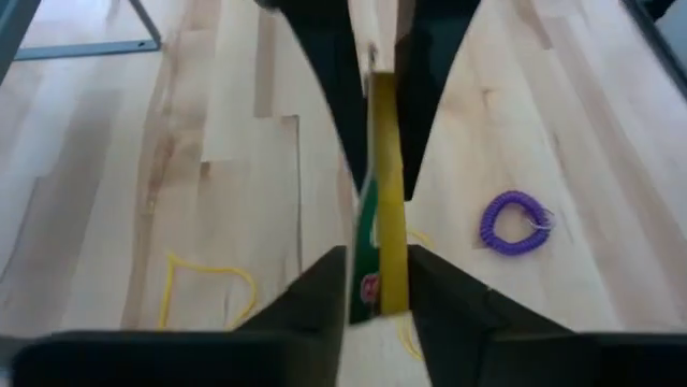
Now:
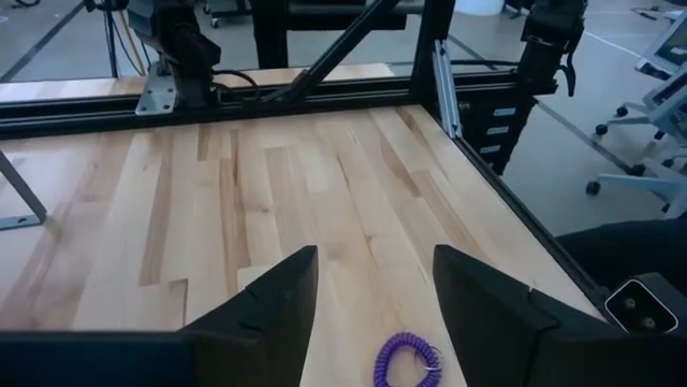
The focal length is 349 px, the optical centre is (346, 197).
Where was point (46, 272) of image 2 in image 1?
[172, 96]
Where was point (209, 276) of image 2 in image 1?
[319, 114]
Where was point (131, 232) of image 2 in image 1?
[240, 64]
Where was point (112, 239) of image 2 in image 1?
[223, 69]
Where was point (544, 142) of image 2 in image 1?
out of view
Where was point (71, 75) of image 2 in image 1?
out of view
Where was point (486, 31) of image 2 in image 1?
out of view
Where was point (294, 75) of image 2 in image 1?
out of view
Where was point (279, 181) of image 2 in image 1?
[387, 18]
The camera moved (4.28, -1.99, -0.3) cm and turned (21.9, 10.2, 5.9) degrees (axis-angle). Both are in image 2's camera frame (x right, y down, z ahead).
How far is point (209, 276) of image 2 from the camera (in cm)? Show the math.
Match in image 1: (319, 114)
Lens distortion: small
With the camera's turn undone = (319, 114) rotated by (-21.9, -10.2, -5.9) degrees = (254, 256)
Shift in x = 254 − 209 = 45 px
Pixels from centre = 254 − 346 = -92 px
Depth = (focal length × move right − pixels from centre × move ahead) ÷ shift = (349 × 4.28 − (-92) × (-0.3)) ÷ 45 = (1493.72 − 27.6) ÷ 45 = 1466.12 ÷ 45 = 32.6 cm
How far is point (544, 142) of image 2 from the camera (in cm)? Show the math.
Match in image 1: out of view, so can't triangulate
Depth ≈ 207.0 cm
